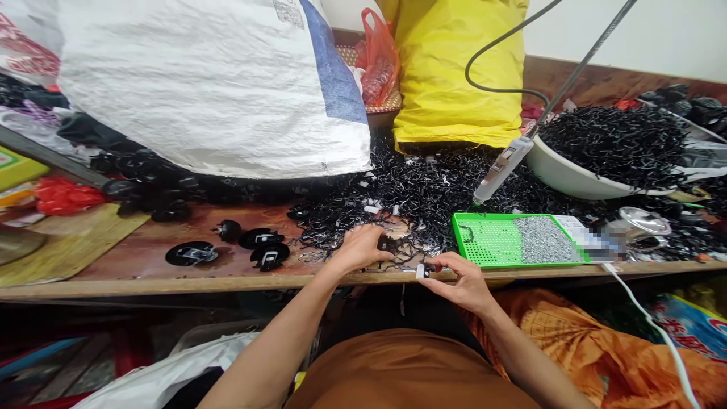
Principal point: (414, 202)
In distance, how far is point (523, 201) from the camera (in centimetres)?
49.5

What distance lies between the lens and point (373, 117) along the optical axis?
1.908 feet

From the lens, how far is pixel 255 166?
0.997 ft

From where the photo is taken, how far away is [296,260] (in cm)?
31.9

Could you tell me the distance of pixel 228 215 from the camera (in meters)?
0.38

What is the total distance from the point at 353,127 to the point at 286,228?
30.4cm

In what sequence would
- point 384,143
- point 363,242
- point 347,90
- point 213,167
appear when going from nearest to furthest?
point 363,242 → point 213,167 → point 347,90 → point 384,143

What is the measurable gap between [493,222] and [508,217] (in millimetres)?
41

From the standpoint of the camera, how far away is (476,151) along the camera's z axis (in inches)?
18.89

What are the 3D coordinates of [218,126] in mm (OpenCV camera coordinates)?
(-299, -154, 276)

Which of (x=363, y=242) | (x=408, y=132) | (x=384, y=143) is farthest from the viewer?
(x=384, y=143)

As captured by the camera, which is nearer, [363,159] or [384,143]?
[363,159]

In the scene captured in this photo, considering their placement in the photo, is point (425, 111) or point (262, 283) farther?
point (425, 111)

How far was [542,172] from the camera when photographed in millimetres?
515

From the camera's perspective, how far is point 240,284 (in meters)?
0.28

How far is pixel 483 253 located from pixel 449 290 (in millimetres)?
156

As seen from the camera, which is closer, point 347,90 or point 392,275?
point 392,275

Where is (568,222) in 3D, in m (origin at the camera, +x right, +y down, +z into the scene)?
(0.360, 0.062, 0.420)

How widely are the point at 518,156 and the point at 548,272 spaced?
0.30 m

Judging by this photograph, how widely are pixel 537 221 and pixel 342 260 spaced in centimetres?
41.8

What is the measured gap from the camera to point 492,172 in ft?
1.00

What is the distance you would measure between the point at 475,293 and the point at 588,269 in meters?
0.30

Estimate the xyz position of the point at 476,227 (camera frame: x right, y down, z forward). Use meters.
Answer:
(0.137, 0.074, 0.398)
